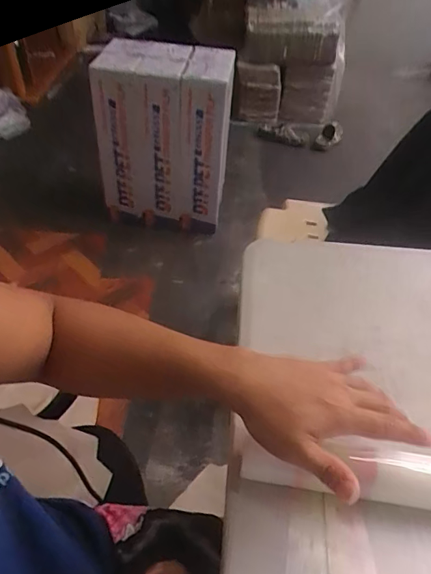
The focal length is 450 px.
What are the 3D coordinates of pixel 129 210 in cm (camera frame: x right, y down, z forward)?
(-37.1, -33.1, 195.8)

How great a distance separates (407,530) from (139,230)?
1.722 meters

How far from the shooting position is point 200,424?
4.127ft

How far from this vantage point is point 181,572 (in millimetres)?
511

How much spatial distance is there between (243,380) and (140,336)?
108mm

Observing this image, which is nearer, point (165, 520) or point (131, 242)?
point (165, 520)

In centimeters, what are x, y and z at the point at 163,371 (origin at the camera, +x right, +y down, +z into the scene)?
(-4.6, 7.5, 39.8)

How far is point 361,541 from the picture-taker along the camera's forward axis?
38.6cm

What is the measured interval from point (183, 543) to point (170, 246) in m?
1.402

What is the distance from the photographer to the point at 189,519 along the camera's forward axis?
23.31 inches

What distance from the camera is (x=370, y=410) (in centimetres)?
37.4

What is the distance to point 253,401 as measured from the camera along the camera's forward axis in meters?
0.365

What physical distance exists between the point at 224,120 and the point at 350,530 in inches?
59.11

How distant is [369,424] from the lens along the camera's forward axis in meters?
0.367

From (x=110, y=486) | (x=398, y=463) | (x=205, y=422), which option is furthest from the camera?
(x=205, y=422)

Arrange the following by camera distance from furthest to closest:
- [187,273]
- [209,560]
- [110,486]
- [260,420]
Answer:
1. [187,273]
2. [110,486]
3. [209,560]
4. [260,420]

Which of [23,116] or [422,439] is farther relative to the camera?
[23,116]

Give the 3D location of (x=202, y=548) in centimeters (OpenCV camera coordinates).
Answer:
(-1.5, 31.9, 55.0)

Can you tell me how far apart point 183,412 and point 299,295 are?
772mm

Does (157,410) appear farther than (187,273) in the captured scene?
No

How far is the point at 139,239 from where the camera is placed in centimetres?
196.4

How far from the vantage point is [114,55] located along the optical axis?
1.535m

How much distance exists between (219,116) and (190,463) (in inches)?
45.70
